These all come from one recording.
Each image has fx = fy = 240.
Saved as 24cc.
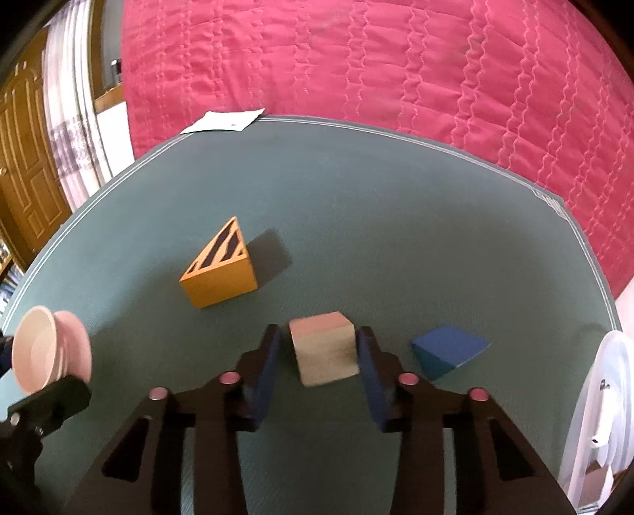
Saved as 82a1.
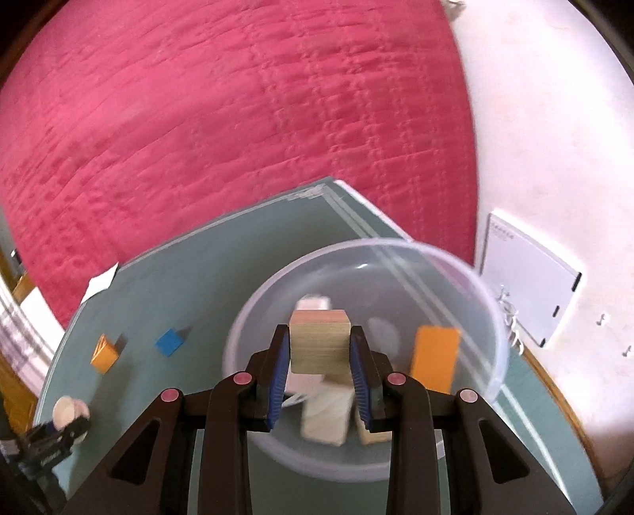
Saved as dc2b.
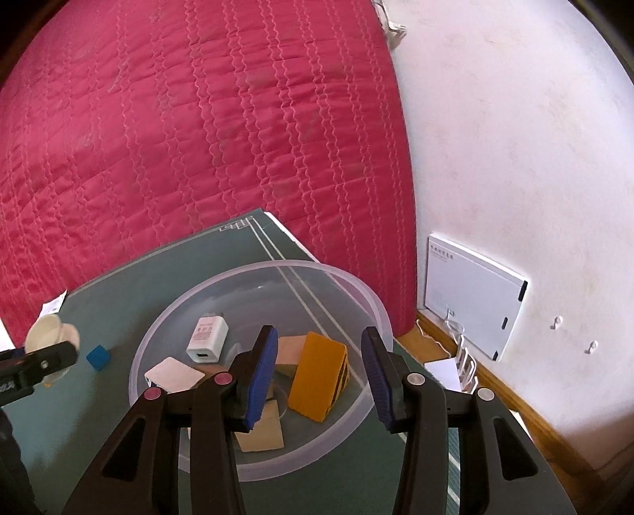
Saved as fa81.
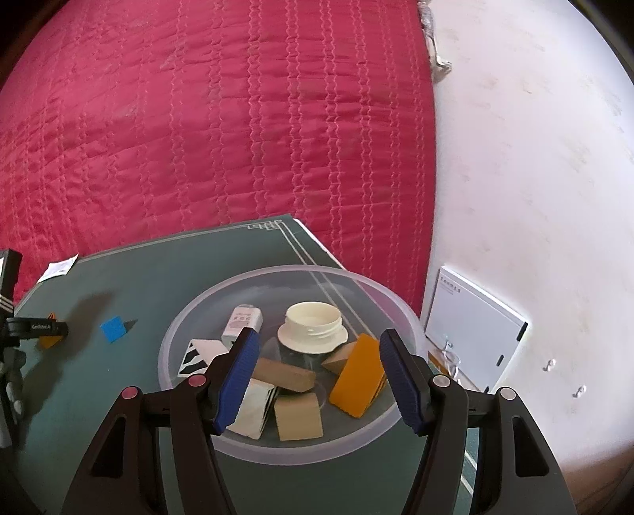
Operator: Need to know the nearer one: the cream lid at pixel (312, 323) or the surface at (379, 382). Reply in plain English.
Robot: Of the surface at (379, 382) and the cream lid at pixel (312, 323), the one nearer the lens is the surface at (379, 382).
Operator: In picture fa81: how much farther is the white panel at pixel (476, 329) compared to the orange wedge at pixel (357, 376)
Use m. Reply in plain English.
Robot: With the orange wedge at pixel (357, 376) set to zero depth, the white panel at pixel (476, 329) sits at 0.507 m.
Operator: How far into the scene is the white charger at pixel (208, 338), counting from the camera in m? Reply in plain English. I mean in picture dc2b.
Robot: The camera depth at the white charger at pixel (208, 338) is 0.199 m.
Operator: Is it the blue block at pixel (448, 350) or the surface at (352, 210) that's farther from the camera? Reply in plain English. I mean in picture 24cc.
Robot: Looking at the blue block at pixel (448, 350) and the surface at (352, 210), the one further back is the surface at (352, 210).
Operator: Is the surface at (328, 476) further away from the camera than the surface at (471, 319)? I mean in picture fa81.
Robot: no
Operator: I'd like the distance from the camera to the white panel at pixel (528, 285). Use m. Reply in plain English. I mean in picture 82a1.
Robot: The white panel at pixel (528, 285) sits 0.574 m from the camera.
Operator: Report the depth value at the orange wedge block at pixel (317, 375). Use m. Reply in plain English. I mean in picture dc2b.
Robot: The orange wedge block at pixel (317, 375) lies at roughly 0.147 m from the camera.
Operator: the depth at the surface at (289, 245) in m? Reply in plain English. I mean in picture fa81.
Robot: The distance between the lens and the surface at (289, 245) is 0.451 m.
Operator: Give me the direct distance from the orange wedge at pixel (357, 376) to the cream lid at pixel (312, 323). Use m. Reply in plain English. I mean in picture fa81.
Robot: The direct distance between the orange wedge at pixel (357, 376) and the cream lid at pixel (312, 323) works out to 0.064 m.
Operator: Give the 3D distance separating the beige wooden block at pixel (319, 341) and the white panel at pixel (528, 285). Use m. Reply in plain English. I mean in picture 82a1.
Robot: The real-world distance between the beige wooden block at pixel (319, 341) and the white panel at pixel (528, 285) is approximately 0.821 m.
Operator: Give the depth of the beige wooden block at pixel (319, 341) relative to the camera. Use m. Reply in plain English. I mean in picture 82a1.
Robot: The estimated depth of the beige wooden block at pixel (319, 341) from the camera is 0.116 m.
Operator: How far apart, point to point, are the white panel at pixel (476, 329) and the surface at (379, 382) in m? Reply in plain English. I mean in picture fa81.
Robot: Measured point to point, the white panel at pixel (476, 329) and the surface at (379, 382) are 0.714 m apart.
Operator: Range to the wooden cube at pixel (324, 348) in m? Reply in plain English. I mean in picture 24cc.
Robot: Seen from the camera, the wooden cube at pixel (324, 348) lies at a depth of 0.112 m.
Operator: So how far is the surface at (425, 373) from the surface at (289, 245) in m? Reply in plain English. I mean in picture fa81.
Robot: distance from the surface at (425, 373) to the surface at (289, 245) is roughly 0.392 m
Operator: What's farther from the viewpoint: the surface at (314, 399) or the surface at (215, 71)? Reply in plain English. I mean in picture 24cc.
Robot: Depth comparison of the surface at (314, 399) and the surface at (215, 71): the farther is the surface at (215, 71).
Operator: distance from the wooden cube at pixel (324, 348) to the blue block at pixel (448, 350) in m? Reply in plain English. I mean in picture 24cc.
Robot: The blue block at pixel (448, 350) lies at a distance from the wooden cube at pixel (324, 348) of about 0.062 m.
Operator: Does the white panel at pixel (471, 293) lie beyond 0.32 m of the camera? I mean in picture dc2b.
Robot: yes
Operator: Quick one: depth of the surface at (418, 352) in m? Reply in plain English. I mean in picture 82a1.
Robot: The camera is separated from the surface at (418, 352) by 0.143 m.
